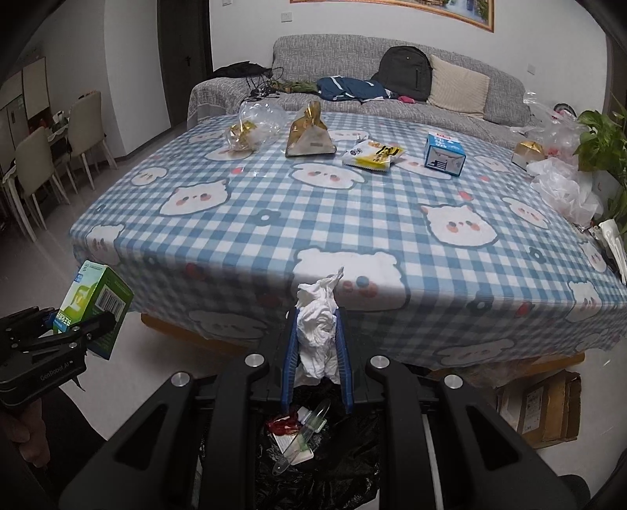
The black-lined trash bin located at (333, 462) closer than 70cm to the lens? Return a boolean.
Answer:
true
what is the distance from camera to point (238, 236) minus the distance to the crumpled white tissue located at (318, 329)
Answer:
12.5cm
What's the depth to point (416, 323)?
Answer:
21.8cm
What distance is point (330, 314) from the camera at?
Answer:
11.5cm
Straight-line distance, point (454, 187) to the black-lined trash bin located at (333, 462)?
Answer:
55.3cm
Point (403, 213) — depth?
Answer:
26.3cm
Please estimate how far point (397, 86) lies from the crumpled white tissue located at (318, 329).
Answer:
157.4cm
